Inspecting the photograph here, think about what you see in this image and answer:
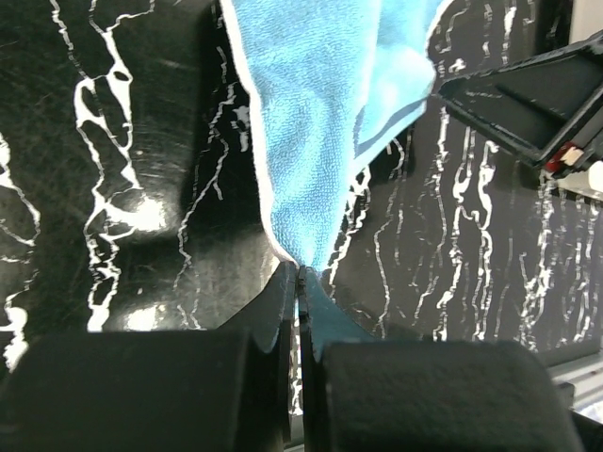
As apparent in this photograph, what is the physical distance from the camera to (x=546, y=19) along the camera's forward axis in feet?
1.324

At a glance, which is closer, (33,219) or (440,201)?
(33,219)

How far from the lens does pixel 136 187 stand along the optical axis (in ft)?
0.618

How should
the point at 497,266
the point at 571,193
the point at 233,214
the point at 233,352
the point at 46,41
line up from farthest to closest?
the point at 571,193
the point at 497,266
the point at 233,214
the point at 46,41
the point at 233,352

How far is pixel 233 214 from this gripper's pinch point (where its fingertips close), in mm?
85

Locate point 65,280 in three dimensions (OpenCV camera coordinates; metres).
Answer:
(-0.114, 0.024, 0.174)

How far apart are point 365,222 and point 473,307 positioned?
0.174 meters

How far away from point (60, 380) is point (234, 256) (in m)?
0.191

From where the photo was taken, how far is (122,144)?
0.601ft

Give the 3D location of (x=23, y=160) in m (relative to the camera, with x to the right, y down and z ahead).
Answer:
(-0.125, -0.031, 0.162)

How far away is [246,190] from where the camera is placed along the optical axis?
0.730 ft

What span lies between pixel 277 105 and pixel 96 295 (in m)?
0.129

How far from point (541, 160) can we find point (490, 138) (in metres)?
0.033

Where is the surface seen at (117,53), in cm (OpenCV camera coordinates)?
(-9.1, -8.7, 17.9)

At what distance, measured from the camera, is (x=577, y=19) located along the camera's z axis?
395mm

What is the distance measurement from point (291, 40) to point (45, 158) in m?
0.126

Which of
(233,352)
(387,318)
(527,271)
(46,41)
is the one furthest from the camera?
(527,271)

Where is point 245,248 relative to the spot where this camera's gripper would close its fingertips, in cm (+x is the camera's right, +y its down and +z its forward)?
(-3.3, -0.8, 7.6)

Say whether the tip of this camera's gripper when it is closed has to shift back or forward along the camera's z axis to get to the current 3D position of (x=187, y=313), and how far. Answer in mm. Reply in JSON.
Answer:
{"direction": "forward", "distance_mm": 59}

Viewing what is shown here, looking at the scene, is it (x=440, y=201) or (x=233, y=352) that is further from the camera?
(x=440, y=201)

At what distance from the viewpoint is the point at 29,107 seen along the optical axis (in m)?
0.162

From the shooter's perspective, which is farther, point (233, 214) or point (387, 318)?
point (387, 318)

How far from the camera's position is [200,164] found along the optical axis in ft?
0.674

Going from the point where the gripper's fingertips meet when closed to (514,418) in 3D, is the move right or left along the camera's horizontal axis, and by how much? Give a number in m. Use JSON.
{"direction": "right", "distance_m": 0.019}

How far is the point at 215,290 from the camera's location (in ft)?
0.710

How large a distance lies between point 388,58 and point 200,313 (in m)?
0.190

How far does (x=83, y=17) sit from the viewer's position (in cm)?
17.0
